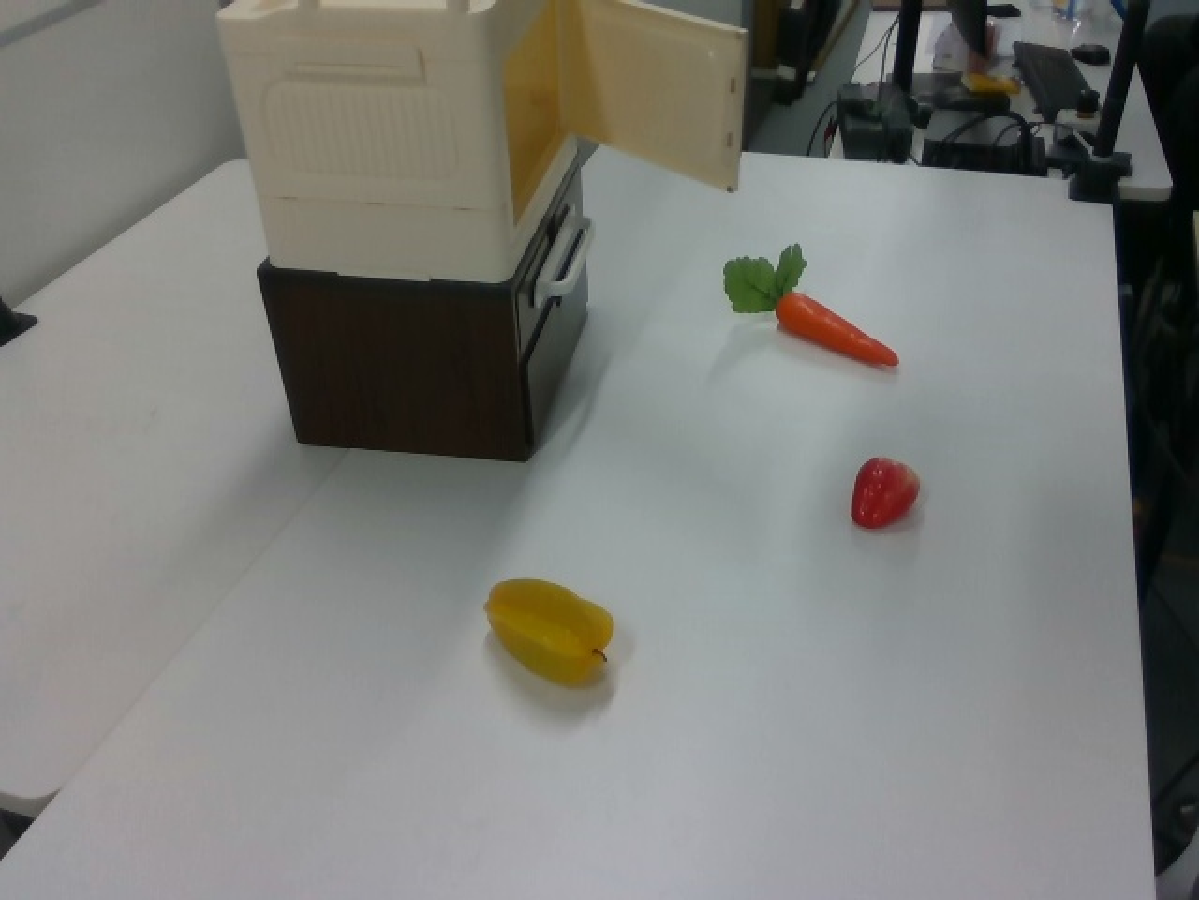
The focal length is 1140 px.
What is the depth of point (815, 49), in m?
1.09
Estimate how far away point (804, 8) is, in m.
1.00
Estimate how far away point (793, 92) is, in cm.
108.6
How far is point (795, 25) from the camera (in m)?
1.02
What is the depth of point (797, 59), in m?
1.04
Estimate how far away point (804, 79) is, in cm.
110.9
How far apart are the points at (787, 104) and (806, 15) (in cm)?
10.2
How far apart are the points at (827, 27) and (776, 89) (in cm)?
7.3
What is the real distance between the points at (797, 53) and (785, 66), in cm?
3.2
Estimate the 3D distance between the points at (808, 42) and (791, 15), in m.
0.05
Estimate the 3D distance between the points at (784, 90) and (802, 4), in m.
0.09
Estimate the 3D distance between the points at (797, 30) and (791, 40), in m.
0.01
